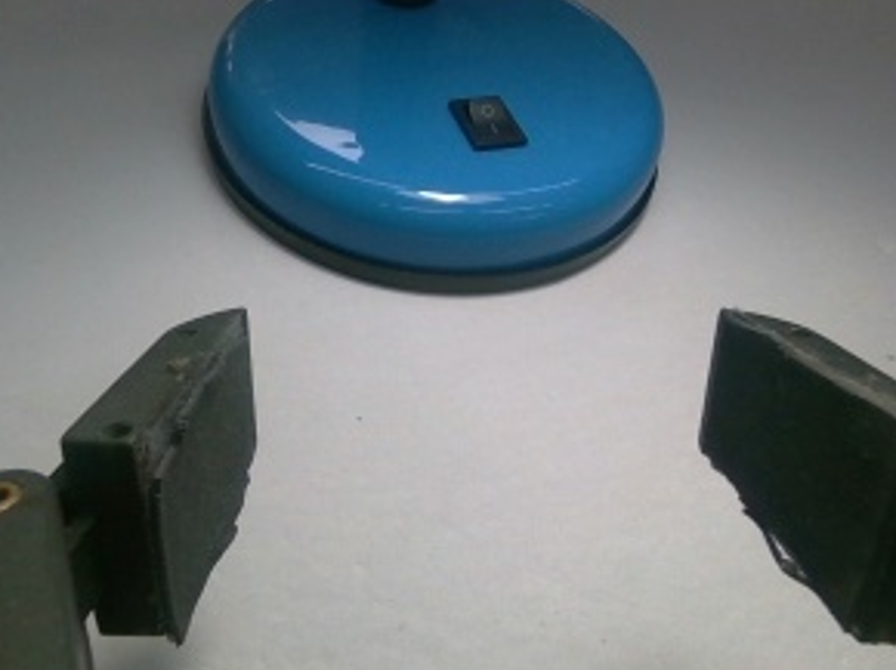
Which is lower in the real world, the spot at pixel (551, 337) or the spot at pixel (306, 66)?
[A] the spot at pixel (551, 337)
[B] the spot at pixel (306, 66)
A
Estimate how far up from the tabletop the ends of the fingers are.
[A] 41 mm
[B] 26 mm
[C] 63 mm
A
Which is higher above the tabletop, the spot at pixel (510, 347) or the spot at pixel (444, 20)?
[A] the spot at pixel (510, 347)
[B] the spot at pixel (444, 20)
B
